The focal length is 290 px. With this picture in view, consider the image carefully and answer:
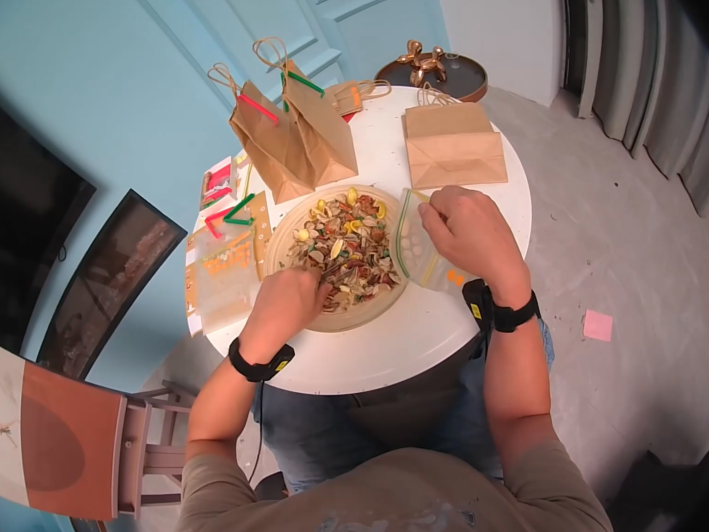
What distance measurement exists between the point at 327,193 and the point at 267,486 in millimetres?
742

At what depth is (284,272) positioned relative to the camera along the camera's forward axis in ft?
1.302

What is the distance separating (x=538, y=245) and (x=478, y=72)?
0.784m

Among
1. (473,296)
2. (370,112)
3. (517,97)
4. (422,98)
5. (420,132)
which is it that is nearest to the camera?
(473,296)

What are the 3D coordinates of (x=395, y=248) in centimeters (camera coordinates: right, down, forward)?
(5.9, -2.5, 40.3)

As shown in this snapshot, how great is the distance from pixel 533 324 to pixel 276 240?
19.06 inches

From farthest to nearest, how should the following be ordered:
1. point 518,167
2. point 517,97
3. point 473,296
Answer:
point 517,97 > point 518,167 > point 473,296

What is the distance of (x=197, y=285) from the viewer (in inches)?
25.15

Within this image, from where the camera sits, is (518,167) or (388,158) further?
(388,158)

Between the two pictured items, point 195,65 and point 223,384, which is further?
point 195,65

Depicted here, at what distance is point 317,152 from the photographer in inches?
22.98

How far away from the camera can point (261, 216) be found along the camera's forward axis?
678 millimetres

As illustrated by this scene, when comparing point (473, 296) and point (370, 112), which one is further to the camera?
point (370, 112)

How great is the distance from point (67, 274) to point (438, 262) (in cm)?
136.2

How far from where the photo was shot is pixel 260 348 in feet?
1.173

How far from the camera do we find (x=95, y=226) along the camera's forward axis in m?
0.747

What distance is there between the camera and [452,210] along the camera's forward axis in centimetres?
29.1

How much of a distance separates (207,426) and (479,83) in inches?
57.12

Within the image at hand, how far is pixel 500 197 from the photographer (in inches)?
19.43

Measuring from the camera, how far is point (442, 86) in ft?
3.325

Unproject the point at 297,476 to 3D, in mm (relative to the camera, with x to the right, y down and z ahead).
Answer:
(-105, 439, 462)

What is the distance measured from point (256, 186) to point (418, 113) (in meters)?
0.483

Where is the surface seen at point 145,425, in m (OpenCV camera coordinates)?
(-0.700, 0.563, 0.665)
